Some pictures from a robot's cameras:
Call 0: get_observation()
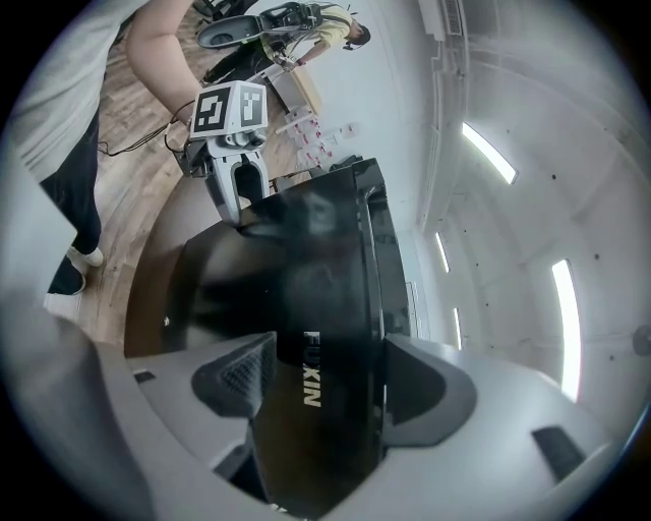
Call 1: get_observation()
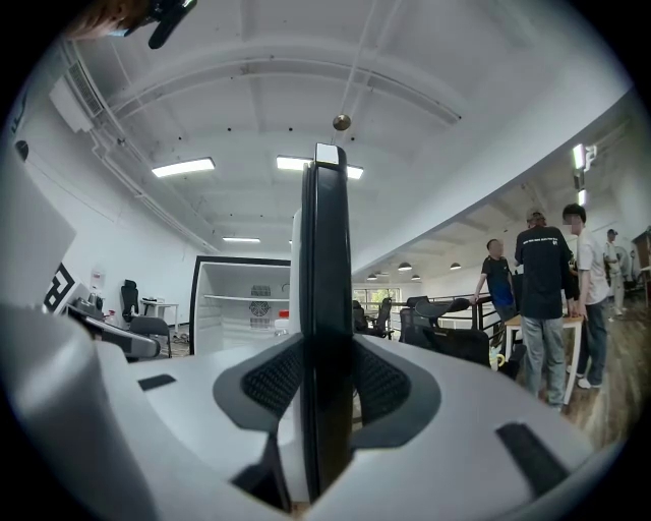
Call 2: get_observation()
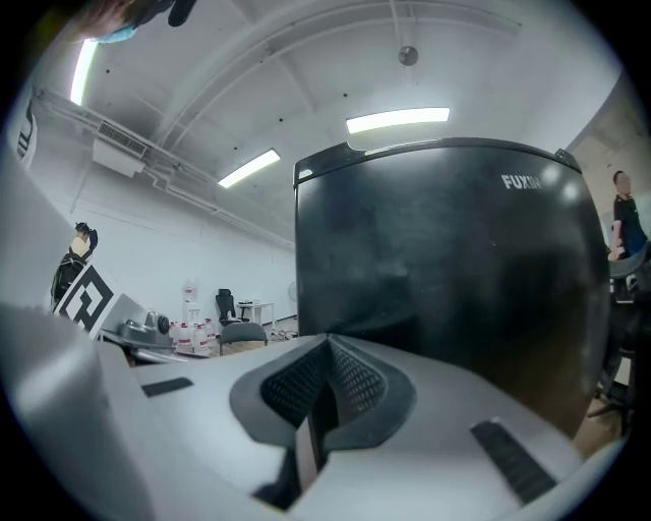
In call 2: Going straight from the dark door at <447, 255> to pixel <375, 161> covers 9.7cm.
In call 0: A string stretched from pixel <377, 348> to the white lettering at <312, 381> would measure 5.3cm.
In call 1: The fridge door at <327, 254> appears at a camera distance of 10.1cm.
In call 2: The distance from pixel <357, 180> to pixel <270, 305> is 484.9cm.
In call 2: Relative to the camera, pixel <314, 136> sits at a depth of 233.7cm.
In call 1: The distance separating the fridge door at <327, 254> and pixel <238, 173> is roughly 397.8cm.
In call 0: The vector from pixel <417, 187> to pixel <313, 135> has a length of 319.0cm.
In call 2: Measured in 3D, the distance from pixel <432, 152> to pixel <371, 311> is 15.1cm.
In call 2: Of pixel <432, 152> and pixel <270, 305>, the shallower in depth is pixel <432, 152>.
